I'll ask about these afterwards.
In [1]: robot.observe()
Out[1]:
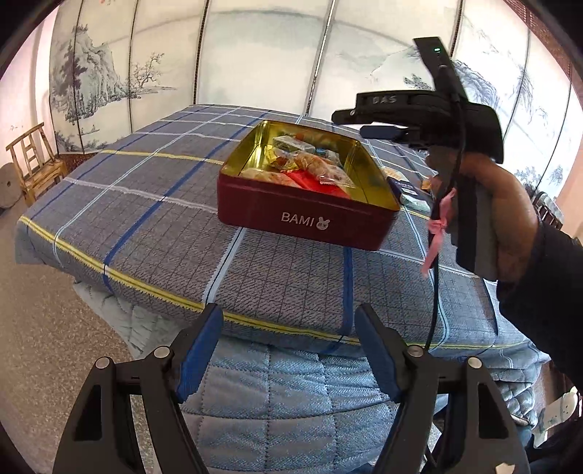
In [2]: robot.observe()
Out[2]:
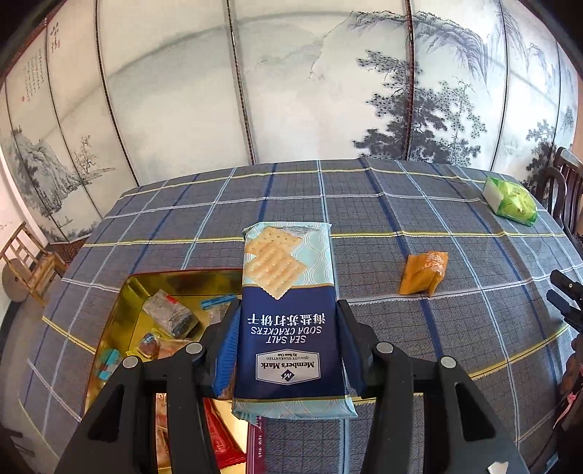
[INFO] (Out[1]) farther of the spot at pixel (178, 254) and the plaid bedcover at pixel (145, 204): plaid bedcover at pixel (145, 204)
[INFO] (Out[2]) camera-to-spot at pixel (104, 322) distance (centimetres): 23.2
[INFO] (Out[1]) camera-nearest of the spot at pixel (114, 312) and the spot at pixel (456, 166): spot at pixel (456, 166)
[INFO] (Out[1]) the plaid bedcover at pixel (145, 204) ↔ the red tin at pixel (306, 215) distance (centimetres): 17.8
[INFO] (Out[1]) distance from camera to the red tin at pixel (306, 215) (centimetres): 19.8
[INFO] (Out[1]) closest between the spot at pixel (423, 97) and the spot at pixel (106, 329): spot at pixel (423, 97)
